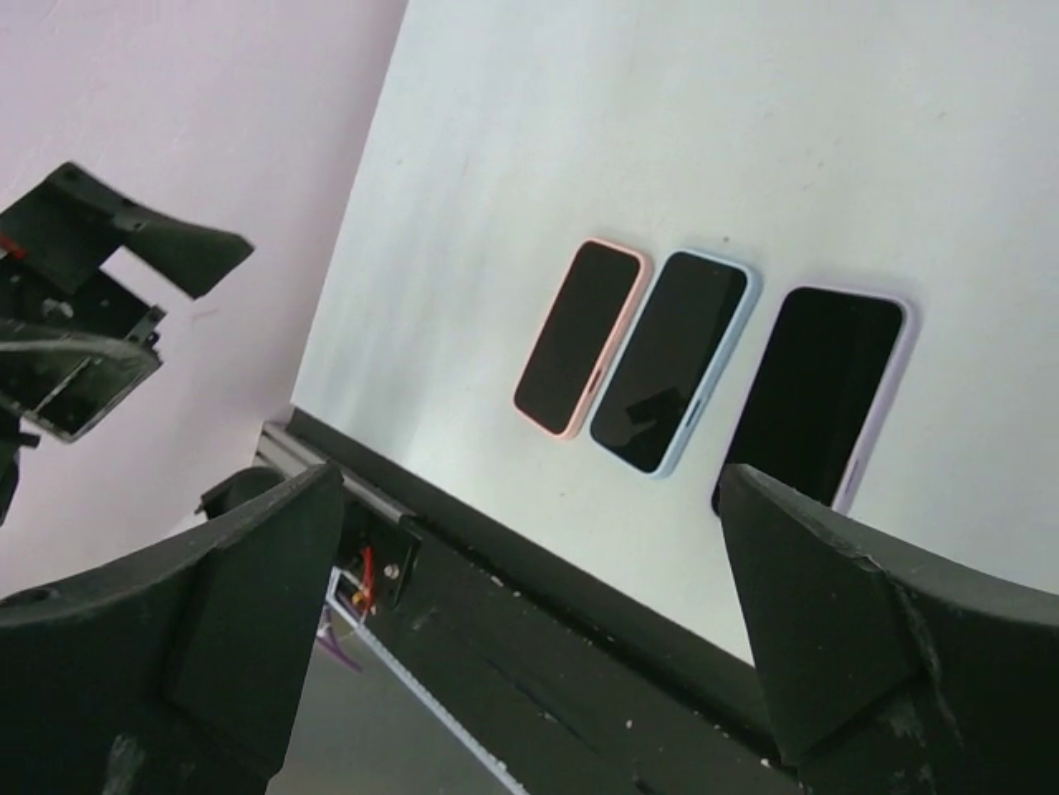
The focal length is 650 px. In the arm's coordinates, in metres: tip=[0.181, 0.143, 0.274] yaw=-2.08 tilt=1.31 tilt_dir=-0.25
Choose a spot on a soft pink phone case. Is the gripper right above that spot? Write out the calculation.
Soft pink phone case: at (646, 272)
Going straight down, the gripper lands at: (892, 549)
Gap right in the image ~ -0.131 m
Gap up in the image ~ 0.205 m
Image right, in the arm's axes = (cos(yaw), sin(yaw)) = (cos(-2.08), sin(-2.08)) = (-0.487, -0.873)
Image up, in the arm's axes = (-sin(yaw), cos(yaw)) = (0.873, -0.487)
Move = gap right * image right + gap up * image up = -0.131 * (-0.487, -0.873) + 0.205 * (0.873, -0.487) = (0.243, 0.015) m
New position = tip + move = (0.181, 0.143) + (0.243, 0.015) = (0.424, 0.158) m
Length of the move = sqrt(0.243**2 + 0.015**2) = 0.243 m
Lined up (within 0.02 m)? 0.243 >= 0.02, so no
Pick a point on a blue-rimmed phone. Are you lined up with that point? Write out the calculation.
Blue-rimmed phone: at (700, 302)
Going straight down, the gripper lands at: (892, 549)
Gap right in the image ~ -0.085 m
Gap up in the image ~ 0.163 m
Image right, in the arm's axes = (cos(yaw), sin(yaw)) = (cos(-2.08), sin(-2.08)) = (-0.487, -0.873)
Image up, in the arm's axes = (-sin(yaw), cos(yaw)) = (0.873, -0.487)
Move = gap right * image right + gap up * image up = -0.085 * (-0.487, -0.873) + 0.163 * (0.873, -0.487) = (0.184, -0.005) m
New position = tip + move = (0.181, 0.143) + (0.184, -0.005) = (0.365, 0.138) m
Length of the move = sqrt(0.184**2 + (-0.005)**2) = 0.184 m
Lined up (within 0.02 m)? 0.184 >= 0.02, so no
